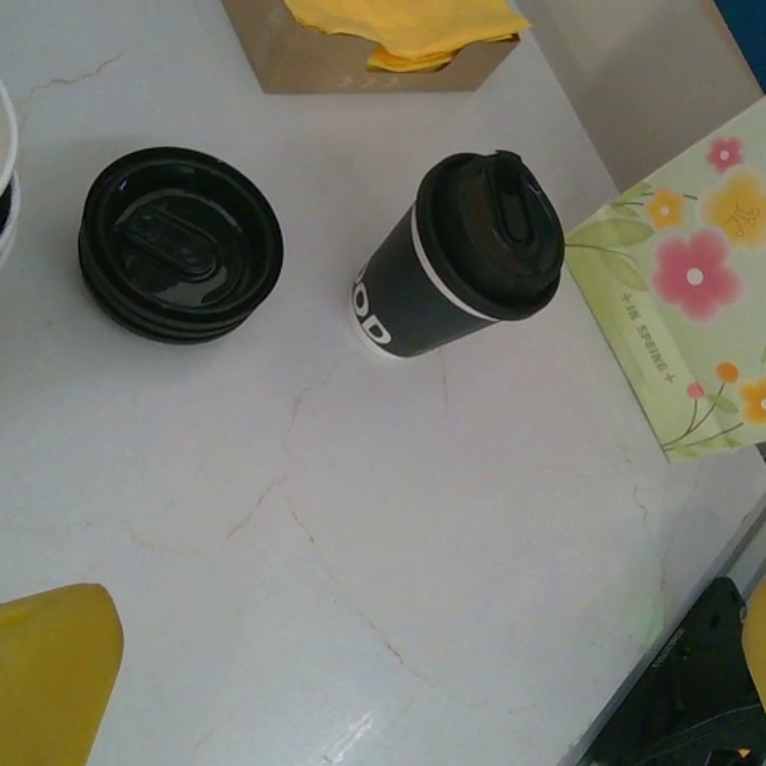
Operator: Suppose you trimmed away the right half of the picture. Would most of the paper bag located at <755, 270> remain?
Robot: No
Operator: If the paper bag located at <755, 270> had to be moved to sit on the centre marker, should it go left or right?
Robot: Left
